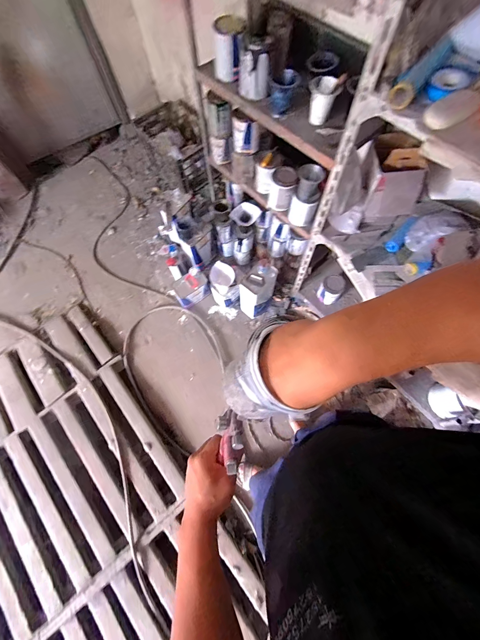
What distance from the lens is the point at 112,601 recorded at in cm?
105.4

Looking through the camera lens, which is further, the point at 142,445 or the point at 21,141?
the point at 21,141

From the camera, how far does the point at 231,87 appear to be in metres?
0.96

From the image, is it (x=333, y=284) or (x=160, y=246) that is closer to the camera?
(x=333, y=284)

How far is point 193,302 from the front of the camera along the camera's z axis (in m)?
1.41

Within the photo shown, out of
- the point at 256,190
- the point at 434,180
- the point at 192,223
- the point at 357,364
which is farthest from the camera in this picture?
the point at 192,223

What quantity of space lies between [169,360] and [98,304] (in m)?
0.57

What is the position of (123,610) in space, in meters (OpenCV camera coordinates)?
(-0.457, 1.144, 1.044)

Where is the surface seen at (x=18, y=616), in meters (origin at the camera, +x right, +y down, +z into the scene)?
(-0.895, 1.194, 1.070)

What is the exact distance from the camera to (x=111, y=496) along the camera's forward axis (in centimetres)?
118.8

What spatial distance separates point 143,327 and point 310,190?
1099 mm

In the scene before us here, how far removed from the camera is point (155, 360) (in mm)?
1432

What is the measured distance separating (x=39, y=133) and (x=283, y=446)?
105.21 inches

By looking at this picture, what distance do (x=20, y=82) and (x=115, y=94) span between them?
56.6 centimetres

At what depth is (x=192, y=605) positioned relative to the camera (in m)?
0.31

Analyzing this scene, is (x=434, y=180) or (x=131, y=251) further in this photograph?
(x=131, y=251)

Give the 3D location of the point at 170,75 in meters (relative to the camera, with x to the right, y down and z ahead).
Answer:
(-0.445, -1.561, 1.693)

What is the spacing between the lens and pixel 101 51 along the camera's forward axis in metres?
1.73

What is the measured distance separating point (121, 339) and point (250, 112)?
3.976 feet

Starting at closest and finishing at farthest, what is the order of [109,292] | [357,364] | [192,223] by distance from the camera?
[357,364] → [192,223] → [109,292]

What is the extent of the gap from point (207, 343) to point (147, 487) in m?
0.72

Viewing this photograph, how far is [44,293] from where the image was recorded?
5.210 ft

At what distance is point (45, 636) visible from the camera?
1020mm
